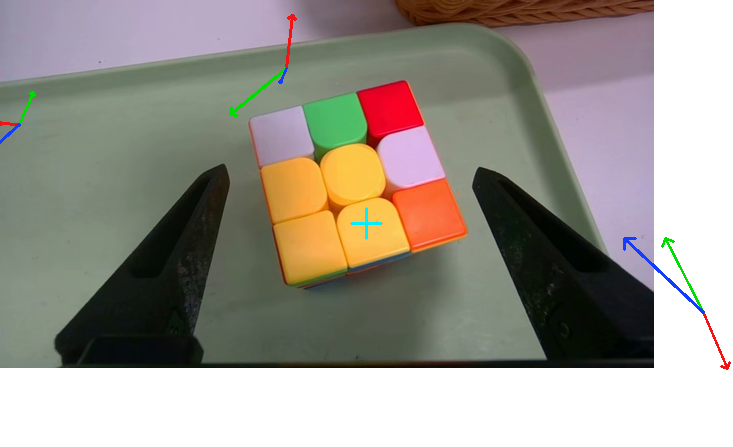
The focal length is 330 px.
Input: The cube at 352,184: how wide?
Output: 1.9 centimetres.
